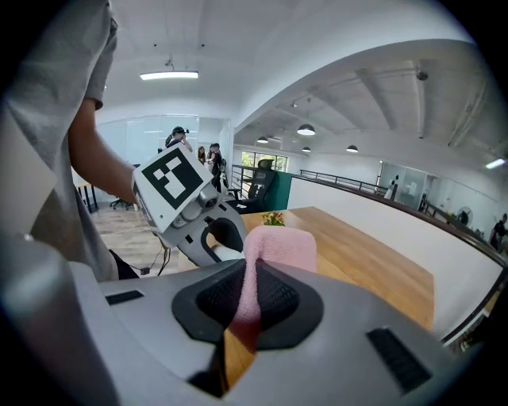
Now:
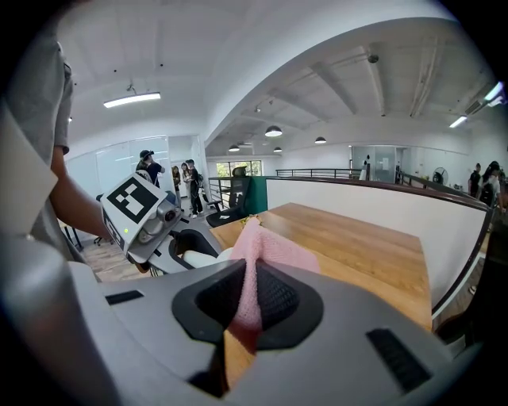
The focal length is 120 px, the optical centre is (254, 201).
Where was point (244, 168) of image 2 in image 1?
[271, 162]
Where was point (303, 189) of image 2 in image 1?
[329, 196]
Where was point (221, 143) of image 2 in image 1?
[250, 133]
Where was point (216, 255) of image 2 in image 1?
[240, 250]
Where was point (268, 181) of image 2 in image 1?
[294, 180]
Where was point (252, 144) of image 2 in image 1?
[281, 139]
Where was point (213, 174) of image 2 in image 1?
[237, 161]
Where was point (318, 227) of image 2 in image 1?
[338, 240]
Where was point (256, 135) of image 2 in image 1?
[288, 131]
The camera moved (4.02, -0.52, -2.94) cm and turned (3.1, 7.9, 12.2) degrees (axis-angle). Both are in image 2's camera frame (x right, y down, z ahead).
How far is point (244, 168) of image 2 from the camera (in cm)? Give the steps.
Match in image 1: (271, 162)
Lens distortion: small
With the camera's turn undone = (271, 162) rotated by (-3.1, -7.9, -12.2) degrees = (247, 168)
Disparity in x = 247 - 244 = 3 px, too small to triangulate
Depth ~ 171.0 cm
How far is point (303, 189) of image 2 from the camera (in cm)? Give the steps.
Match in image 1: (329, 196)
Lens distortion: too large to triangulate
Depth ~ 97.2 cm
